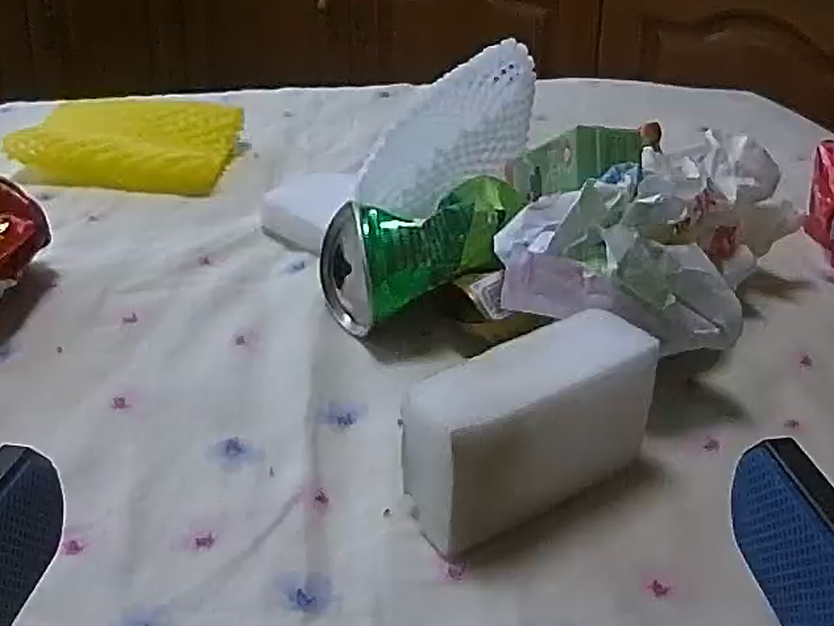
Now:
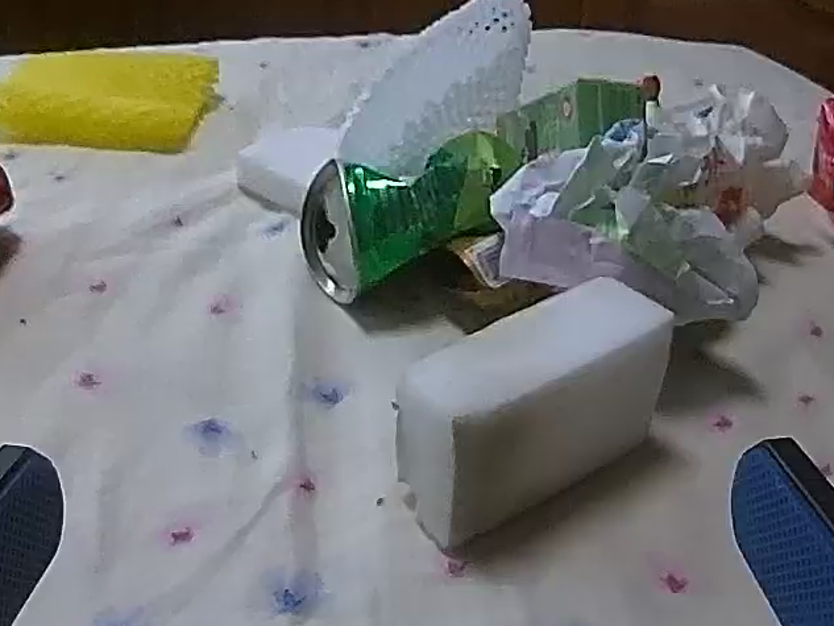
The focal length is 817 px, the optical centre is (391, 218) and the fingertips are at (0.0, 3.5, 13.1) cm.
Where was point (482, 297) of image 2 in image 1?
[486, 329]
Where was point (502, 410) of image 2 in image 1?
[497, 426]
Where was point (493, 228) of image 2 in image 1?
[496, 265]
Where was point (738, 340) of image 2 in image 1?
[729, 370]
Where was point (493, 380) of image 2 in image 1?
[488, 398]
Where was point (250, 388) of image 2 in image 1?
[270, 411]
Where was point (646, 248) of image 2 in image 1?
[634, 282]
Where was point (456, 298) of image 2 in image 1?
[462, 331]
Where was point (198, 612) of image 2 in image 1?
[216, 609]
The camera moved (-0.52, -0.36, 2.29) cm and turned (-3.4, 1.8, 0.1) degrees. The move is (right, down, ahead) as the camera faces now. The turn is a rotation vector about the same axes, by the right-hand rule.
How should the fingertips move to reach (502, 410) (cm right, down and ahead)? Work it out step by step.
In image 1: (497, 426)
Lens distortion: small
Corrected for the turn = (497, 426) rotated by (3.4, -1.8, -0.1) degrees = (470, 374)
Disparity in y = 374 − 410 = -36 px
Pixels from centre = 374 − 218 = 156 px
Depth = (focal length × move down − pixels from centre × move ahead) ÷ disparity = (817 × (-0.36) − 156 × 2.29) ÷ (-36) = (-294.12 − 357.24) ÷ (-36) = -651.36 ÷ (-36) = 18.1 cm
Right of the camera ≈ 2.5 cm
Down from the camera ≈ 4.4 cm
Offset = (right, down, depth) − fingertips = (2.5, 4.4, 18.1) − (0.0, 3.5, 13.1) = (2.5, 0.9, 5.0) cm
Between the fingers? no
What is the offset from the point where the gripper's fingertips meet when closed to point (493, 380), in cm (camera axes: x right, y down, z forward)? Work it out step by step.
In image 1: (488, 398)
Lens distortion: too large to triangulate
Depth ≈ 19.4 cm
Right of the camera = (x − centre x) × depth ÷ focal length = (493 − 391) × 19.4 ÷ 817 = 2.4 cm
Down from the camera = (y − centre y) × depth ÷ focal length = (380 − 218) × 19.4 ÷ 817 = 3.8 cm
Offset = (right, down, depth) − fingertips = (2.4, 3.8, 19.4) − (0.0, 3.5, 13.1) = (2.4, 0.3, 6.3) cm
Between the fingers? no
